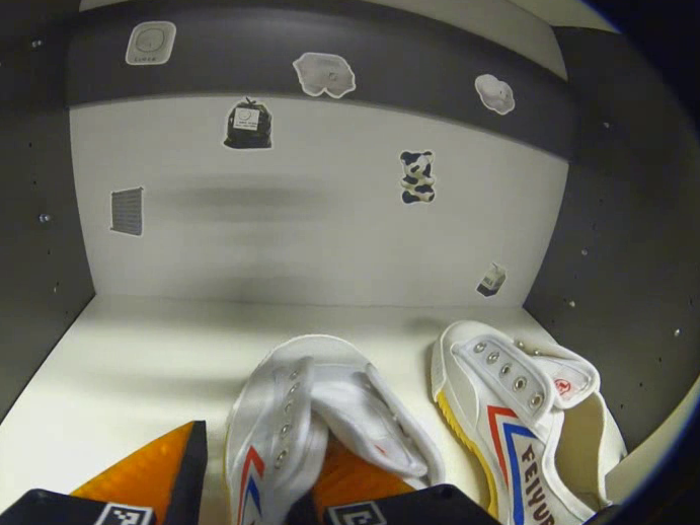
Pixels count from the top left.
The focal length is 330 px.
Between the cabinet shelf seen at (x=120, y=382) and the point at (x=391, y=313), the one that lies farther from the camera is the point at (x=391, y=313).
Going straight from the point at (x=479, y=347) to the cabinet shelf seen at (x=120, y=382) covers 26.1cm.
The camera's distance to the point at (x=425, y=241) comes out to 32.0cm.
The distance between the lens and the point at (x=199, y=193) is 23.7cm.
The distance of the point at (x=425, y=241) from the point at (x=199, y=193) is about 21.8cm.
